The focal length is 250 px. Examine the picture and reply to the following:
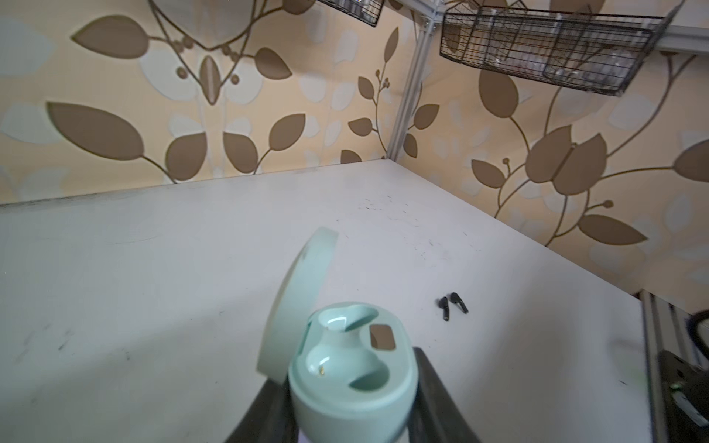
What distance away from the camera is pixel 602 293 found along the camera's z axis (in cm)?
48.8

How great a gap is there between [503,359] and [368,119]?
67.0 centimetres

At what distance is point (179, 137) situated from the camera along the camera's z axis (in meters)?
0.469

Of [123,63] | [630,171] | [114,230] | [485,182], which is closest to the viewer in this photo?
[114,230]

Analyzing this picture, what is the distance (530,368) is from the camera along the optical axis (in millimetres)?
315

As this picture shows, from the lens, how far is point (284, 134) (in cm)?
61.2

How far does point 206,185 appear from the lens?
0.491 m

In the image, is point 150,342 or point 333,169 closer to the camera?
point 150,342

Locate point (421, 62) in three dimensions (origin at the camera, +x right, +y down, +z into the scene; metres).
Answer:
(0.213, -0.467, 0.776)

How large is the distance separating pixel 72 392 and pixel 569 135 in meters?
0.885

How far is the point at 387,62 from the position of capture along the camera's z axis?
71.9 centimetres

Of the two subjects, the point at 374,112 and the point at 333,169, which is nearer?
the point at 333,169

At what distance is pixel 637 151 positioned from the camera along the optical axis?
1.664 feet

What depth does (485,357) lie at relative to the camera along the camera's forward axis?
1.027 ft

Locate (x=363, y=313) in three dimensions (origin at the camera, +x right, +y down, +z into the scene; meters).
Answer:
(0.004, 0.034, 0.098)

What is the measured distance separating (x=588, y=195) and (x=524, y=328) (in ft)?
1.357

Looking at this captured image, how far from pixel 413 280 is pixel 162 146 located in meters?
0.505

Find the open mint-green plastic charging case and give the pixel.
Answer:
(353,383)
